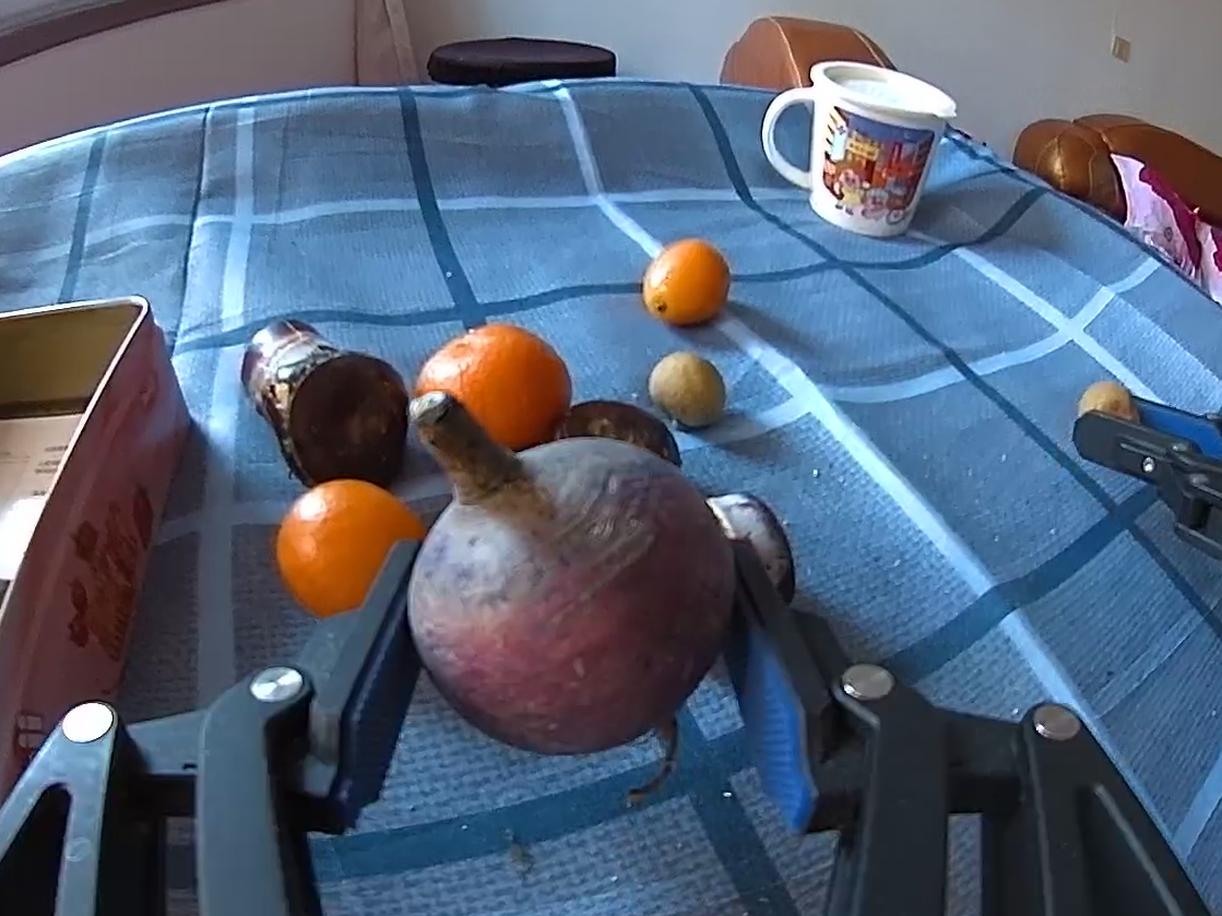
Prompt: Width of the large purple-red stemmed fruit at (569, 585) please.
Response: 4.6cm

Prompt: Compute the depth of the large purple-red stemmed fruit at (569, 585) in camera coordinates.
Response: 8.0cm

